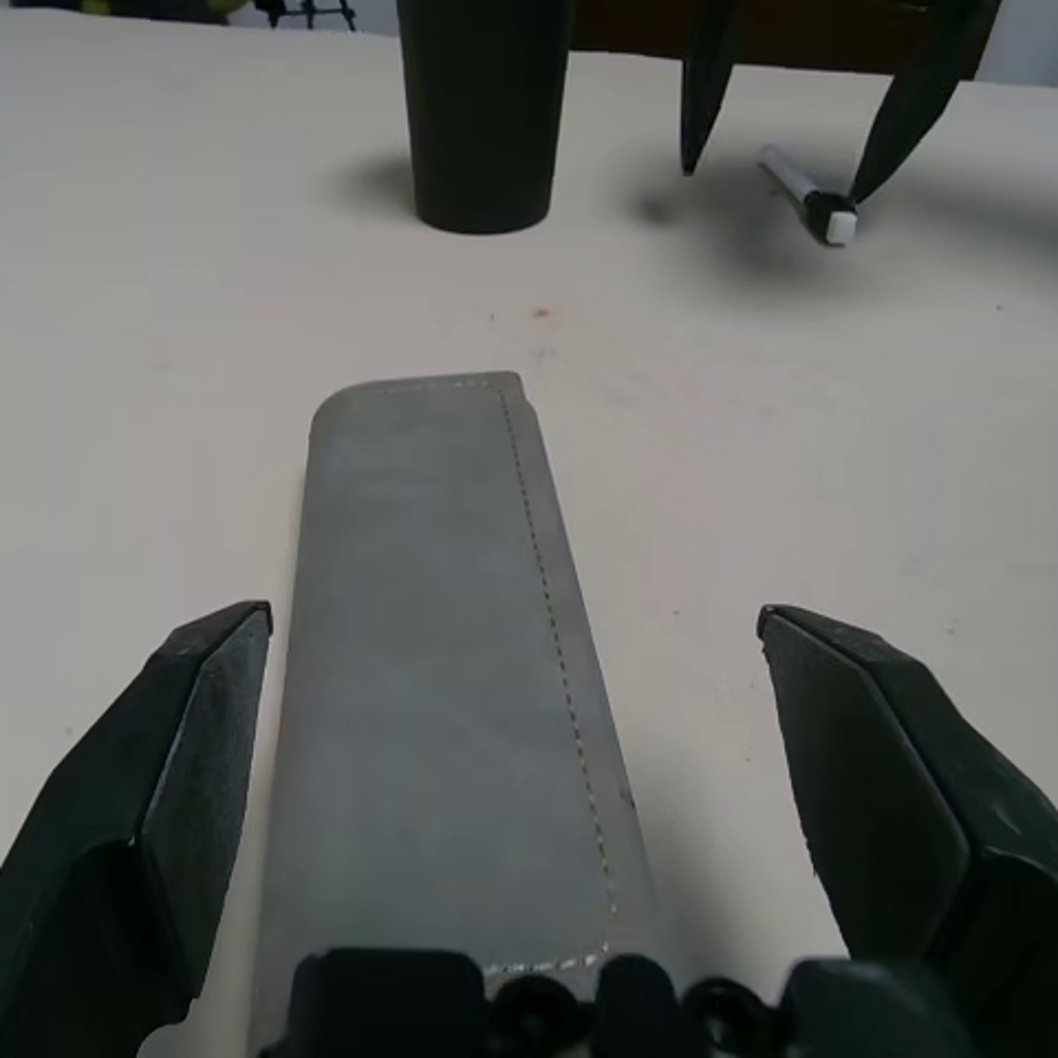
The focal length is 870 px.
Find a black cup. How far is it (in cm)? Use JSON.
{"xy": [483, 60], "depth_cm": 31.8}
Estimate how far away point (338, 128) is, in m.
0.493
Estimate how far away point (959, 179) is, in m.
0.405
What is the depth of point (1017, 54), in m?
1.659
